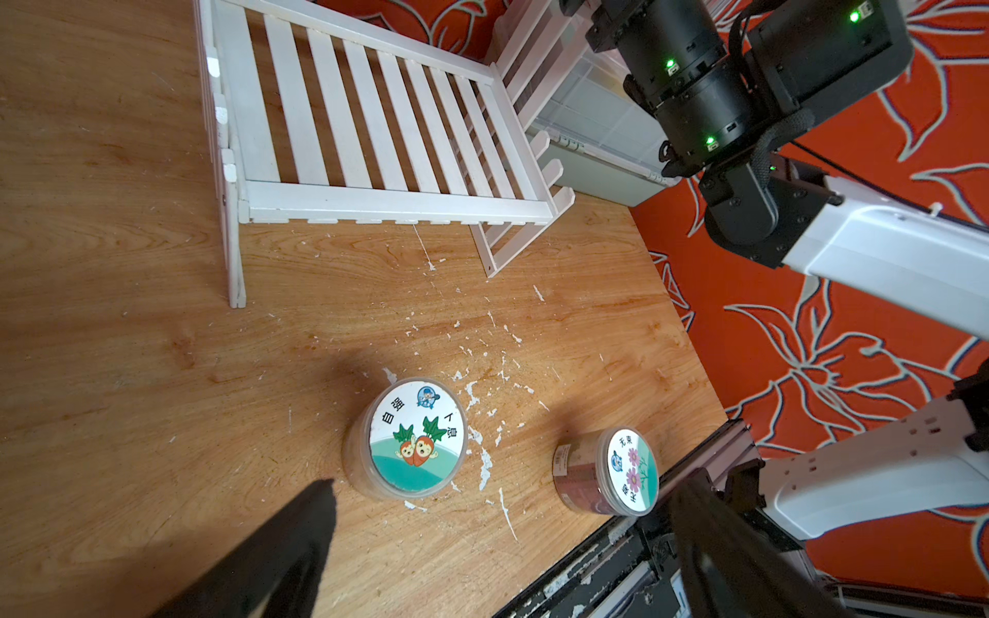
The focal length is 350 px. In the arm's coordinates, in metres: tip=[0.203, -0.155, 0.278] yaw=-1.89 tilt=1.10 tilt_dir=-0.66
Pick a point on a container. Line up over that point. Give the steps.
Container: at (403, 445)
Going straight down, the gripper lands at: (326, 507)
Gap right in the picture ≈ 0.030 m
Gap up in the picture ≈ 0.037 m
Picture right, in the arm's axes = (cos(yaw), sin(yaw)) = (cos(-1.89), sin(-1.89)) = (-0.314, -0.949)
Picture up, in the arm's axes = (-sin(yaw), cos(yaw)) = (0.949, -0.314)
Move = gap right × picture right + gap up × picture up = 0.030 × (-0.314, -0.949) + 0.037 × (0.949, -0.314) = (0.026, -0.040) m
New position = tip + move = (0.203, -0.155) + (0.026, -0.040) = (0.229, -0.195) m
Length of the move = √(0.026² + (-0.040)²) = 0.048 m
Already lined up (within 0.02 m)? 0.048 ≥ 0.02, so no
